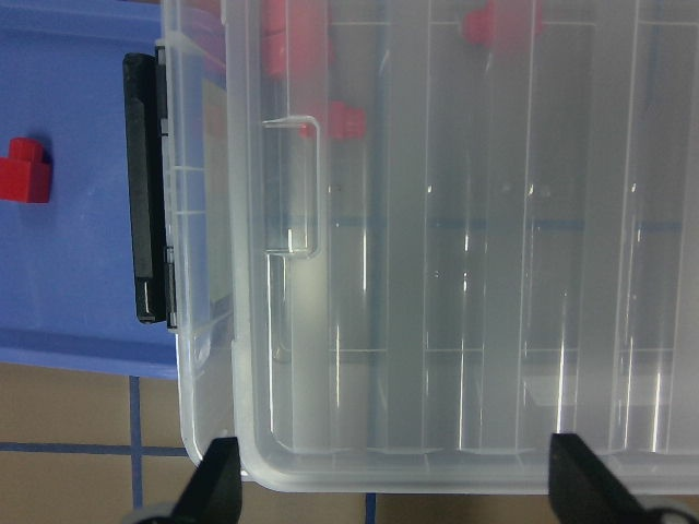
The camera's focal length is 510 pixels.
Prompt: If the camera-carrying gripper advances 81 cm, do the fingertips travel past the point even with the blue tray at [67, 275]?
Response: Yes.

Prompt: Relative to where the blue tray at [67, 275] is in the frame, is the red block at [25, 175] up or down?
Response: Up.

Prompt: Which way — right or left — should the gripper move to line up with the red block at [25, 175]?
Response: Left.

Prompt: Along the horizontal axis, is the gripper to the left of the blue tray at [67, 275]?
Response: No.

